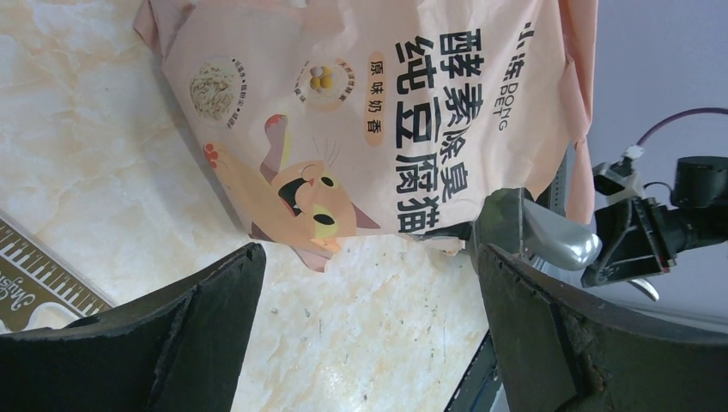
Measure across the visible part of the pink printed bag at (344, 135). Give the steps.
True size ~ 24.8 cm
Opposite edges: (196, 135), (585, 135)
Size in the image = 585 - 196 = 389 px
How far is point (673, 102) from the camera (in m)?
0.655
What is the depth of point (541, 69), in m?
0.207
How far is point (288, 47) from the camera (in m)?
0.231
